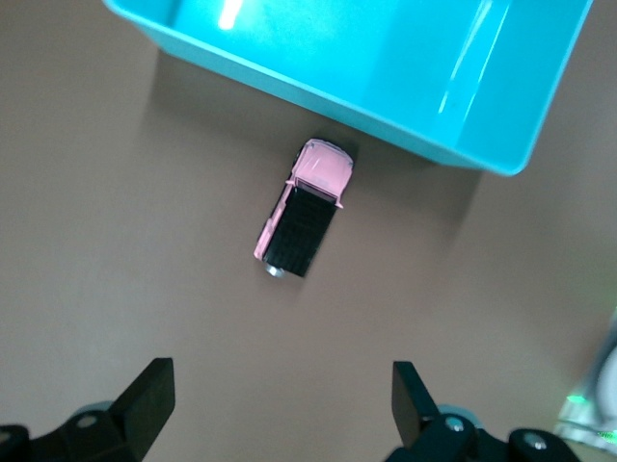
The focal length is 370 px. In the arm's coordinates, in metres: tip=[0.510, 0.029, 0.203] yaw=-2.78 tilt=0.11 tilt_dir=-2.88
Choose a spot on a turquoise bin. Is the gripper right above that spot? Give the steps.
Turquoise bin: at (450, 81)
Going straight down, the gripper lands at: (274, 267)
Gap right in the image ≈ 0.178 m
Gap up in the image ≈ 0.181 m
Image right, in the arm's axes = (cos(yaw), sin(yaw)) = (cos(-2.78), sin(-2.78)) = (-0.935, -0.354)
Image up, in the arm's axes = (-sin(yaw), cos(yaw)) = (0.354, -0.935)
Move = gap right × image right + gap up × image up = 0.178 × (-0.935, -0.354) + 0.181 × (0.354, -0.935) = (-0.102, -0.232) m
New position = tip + move = (0.510, 0.029) + (-0.102, -0.232) = (0.408, -0.203) m
Length of the move = √((-0.102)² + (-0.232)²) = 0.253 m
Lined up (within 0.02 m)? 0.253 ≥ 0.02, so no
